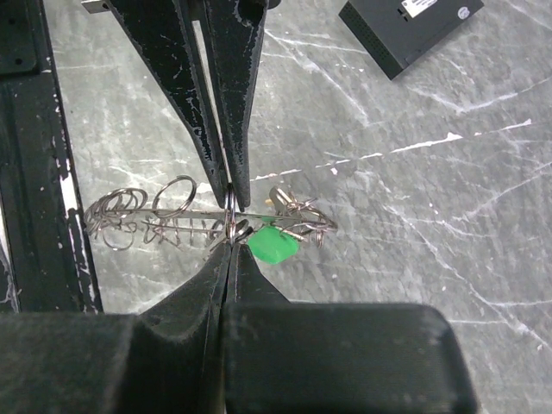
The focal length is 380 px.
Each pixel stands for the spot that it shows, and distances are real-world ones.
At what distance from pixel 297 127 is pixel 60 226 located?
25.3 centimetres

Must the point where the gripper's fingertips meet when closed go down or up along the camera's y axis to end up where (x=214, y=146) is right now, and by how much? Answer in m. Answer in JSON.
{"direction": "up", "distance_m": 0.039}

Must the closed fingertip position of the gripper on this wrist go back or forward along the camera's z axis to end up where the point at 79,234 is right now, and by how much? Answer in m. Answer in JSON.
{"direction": "forward", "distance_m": 0.176}

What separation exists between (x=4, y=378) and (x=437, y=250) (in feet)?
1.477

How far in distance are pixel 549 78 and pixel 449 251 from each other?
0.293m

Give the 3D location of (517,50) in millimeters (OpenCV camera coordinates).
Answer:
(319, -207, 514)

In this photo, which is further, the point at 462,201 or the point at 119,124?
the point at 462,201

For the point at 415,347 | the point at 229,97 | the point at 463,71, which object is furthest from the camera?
the point at 463,71

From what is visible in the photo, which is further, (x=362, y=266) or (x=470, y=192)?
(x=470, y=192)

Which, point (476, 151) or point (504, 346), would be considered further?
point (476, 151)

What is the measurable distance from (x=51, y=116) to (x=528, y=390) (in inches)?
22.77

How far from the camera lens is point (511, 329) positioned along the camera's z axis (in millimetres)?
442

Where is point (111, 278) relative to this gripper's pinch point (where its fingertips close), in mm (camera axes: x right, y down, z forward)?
(-132, 46, 179)

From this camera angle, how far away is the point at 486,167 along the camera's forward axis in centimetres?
46.8

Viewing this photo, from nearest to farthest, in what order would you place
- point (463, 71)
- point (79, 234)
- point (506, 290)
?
point (79, 234)
point (506, 290)
point (463, 71)

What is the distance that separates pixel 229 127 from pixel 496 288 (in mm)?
435

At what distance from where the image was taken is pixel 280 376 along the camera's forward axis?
1.20 inches

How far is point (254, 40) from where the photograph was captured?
105 mm

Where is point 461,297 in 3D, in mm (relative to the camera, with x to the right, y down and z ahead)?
(204, 101, 430)

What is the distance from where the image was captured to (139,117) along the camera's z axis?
14.02 inches

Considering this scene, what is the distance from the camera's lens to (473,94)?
0.480 metres

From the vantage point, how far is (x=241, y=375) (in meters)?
0.031

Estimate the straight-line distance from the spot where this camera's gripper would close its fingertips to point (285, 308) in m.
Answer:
0.116

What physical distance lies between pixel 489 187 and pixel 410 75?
165mm

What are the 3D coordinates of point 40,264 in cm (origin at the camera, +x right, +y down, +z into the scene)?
(-20.5, 5.0, 31.0)

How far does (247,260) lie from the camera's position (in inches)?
4.70

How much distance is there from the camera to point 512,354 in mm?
438
